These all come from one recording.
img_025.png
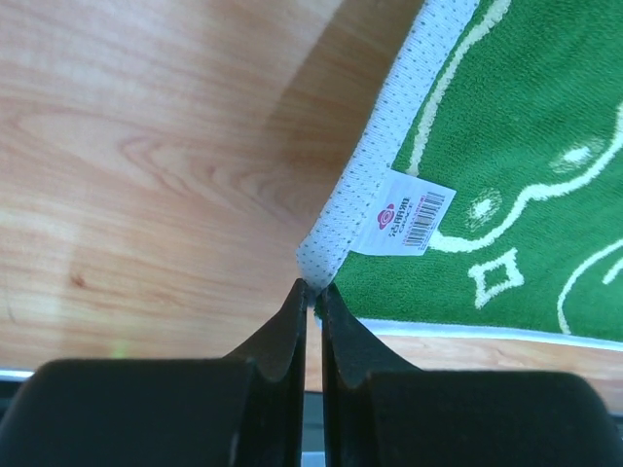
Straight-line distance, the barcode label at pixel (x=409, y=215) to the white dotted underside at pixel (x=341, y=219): 5 cm.
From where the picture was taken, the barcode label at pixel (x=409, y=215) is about 16 cm away.
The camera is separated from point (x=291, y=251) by 18 cm.
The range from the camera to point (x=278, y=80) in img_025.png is 13 cm.
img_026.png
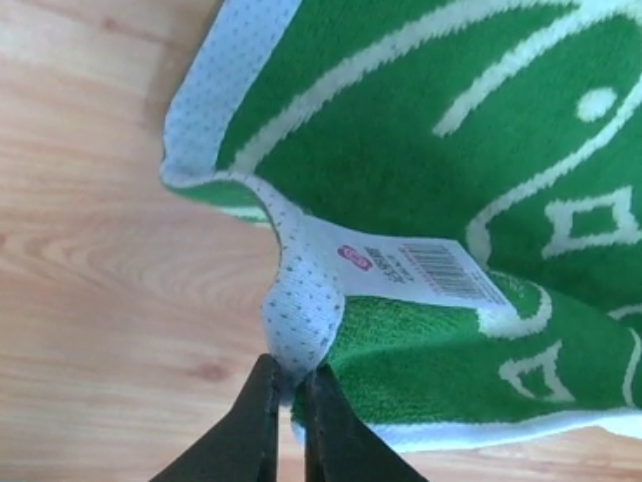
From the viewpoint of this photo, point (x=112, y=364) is 26 cm away.
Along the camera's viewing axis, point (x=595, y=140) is 22 cm out.
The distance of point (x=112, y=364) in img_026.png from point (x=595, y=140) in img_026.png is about 19 cm.
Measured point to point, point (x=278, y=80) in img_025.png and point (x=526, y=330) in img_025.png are 22 cm apart.
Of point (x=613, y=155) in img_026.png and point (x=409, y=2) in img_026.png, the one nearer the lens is point (x=409, y=2) in img_026.png.
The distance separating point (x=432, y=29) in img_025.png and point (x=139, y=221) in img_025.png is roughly 13 cm.
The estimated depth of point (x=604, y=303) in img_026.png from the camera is 29 cm.
